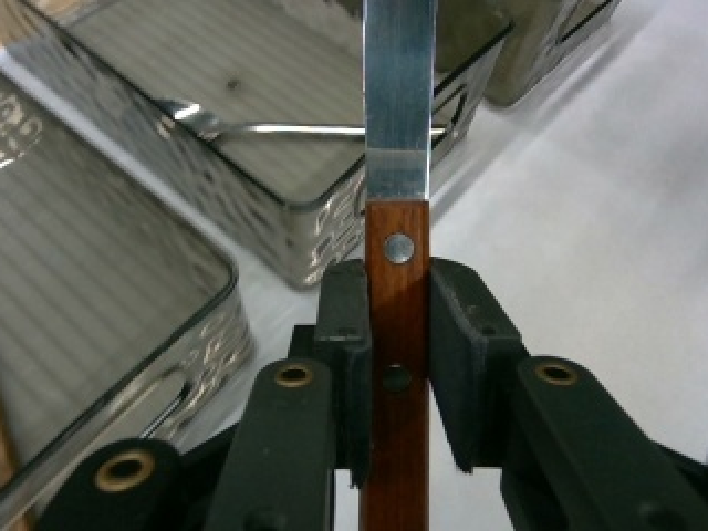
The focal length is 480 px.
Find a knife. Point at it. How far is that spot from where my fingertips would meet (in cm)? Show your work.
Where the fingertips would meet: at (396, 297), depth: about 11.4 cm
Knife: at (399, 328), depth: about 9.1 cm
Forward = object depth - fingertip depth = 9.1 - 11.4 = -2.3 cm
Right of the fingertips: about -0.1 cm
Down from the fingertips: about 0.4 cm
Total distance = sqrt(forward^2 + right^2 + down^2) = sqrt((-2.3)^2 + (-0.1)^2 + 0.4^2) = 2.3 cm
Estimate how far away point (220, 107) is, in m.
0.290
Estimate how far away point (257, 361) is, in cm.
22.1
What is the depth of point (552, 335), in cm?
23.8
